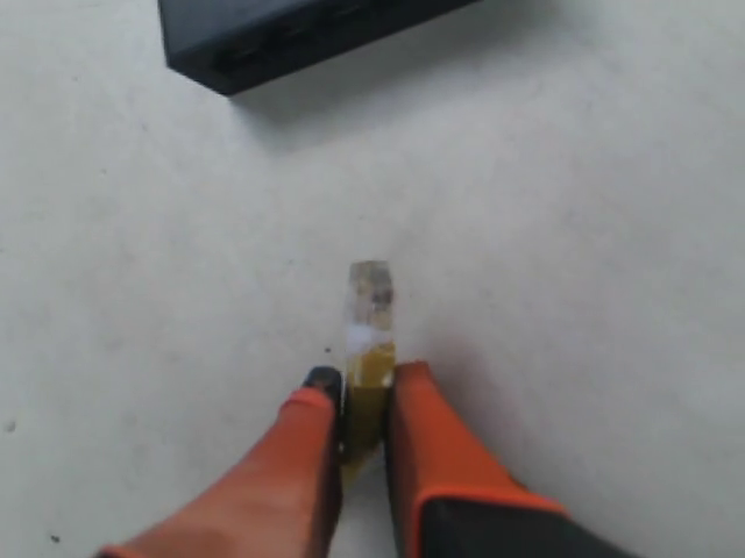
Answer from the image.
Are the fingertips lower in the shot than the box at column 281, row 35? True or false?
True.
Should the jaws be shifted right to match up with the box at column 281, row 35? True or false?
False.
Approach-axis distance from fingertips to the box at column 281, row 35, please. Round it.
Approximately 4 centimetres.
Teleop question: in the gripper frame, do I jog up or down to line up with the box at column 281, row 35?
Up.
